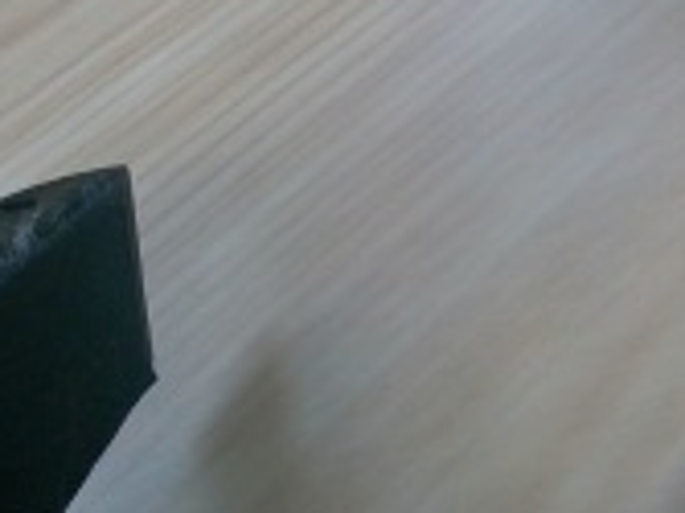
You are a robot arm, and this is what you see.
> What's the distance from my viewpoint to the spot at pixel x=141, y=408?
Roughly 11.8 centimetres from the viewpoint.
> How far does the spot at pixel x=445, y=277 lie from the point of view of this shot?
11.7 centimetres from the camera.
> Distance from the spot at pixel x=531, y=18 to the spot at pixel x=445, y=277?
4.2 centimetres or so.
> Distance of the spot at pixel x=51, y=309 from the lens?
It's about 8.3 centimetres away.
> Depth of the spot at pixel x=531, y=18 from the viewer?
Close to 12.8 centimetres.
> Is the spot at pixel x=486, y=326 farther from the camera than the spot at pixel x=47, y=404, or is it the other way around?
That would be the spot at pixel x=486, y=326.
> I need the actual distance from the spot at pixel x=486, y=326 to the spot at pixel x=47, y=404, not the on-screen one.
Around 5.3 centimetres.
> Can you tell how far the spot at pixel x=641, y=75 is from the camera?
Depth: 12.3 centimetres.
